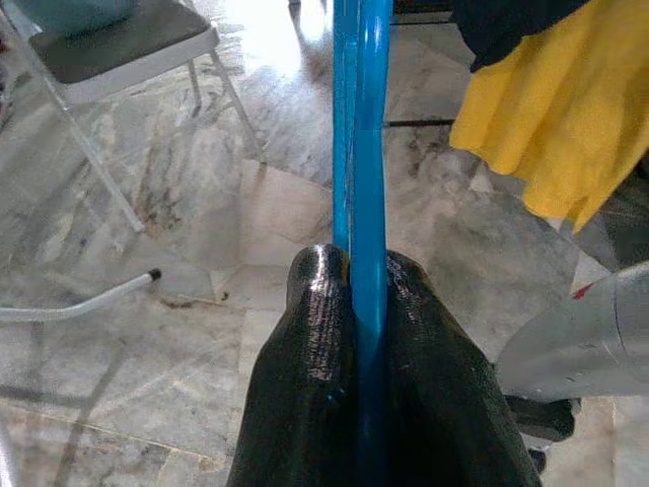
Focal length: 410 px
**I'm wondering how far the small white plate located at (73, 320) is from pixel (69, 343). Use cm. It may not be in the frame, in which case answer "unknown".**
unknown

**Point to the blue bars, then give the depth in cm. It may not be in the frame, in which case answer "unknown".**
(361, 152), 8 cm

